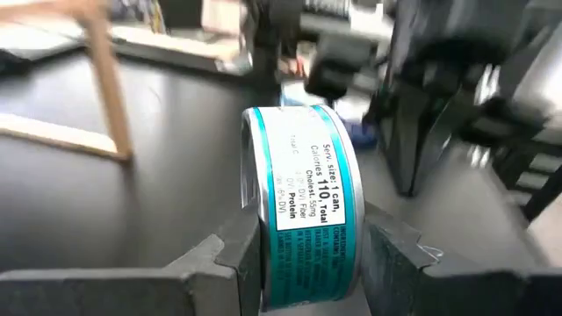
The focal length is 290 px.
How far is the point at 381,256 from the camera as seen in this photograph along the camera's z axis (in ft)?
0.24

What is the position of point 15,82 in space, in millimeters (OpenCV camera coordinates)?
(-407, -118, 428)

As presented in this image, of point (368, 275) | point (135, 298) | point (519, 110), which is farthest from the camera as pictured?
point (519, 110)

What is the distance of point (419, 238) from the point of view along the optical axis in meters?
0.07

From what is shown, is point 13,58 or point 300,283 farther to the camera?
point 13,58

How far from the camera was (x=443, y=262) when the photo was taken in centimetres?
5.9

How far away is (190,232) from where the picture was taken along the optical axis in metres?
0.25

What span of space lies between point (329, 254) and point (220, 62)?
1.786 feet

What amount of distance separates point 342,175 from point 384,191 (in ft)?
0.88

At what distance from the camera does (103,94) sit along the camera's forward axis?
0.27m

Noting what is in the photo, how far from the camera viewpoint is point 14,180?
275 mm

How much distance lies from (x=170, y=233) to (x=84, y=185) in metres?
0.11

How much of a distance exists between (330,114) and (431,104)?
15.1cm

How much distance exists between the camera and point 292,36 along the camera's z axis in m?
0.49

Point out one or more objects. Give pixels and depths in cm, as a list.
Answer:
- teal-labelled can [302, 206]: 8.5 cm

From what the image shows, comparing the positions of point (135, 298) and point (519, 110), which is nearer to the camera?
point (135, 298)

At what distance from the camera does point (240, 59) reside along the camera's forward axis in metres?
0.57

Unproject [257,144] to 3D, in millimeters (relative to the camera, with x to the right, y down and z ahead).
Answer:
(-8, -5, 92)
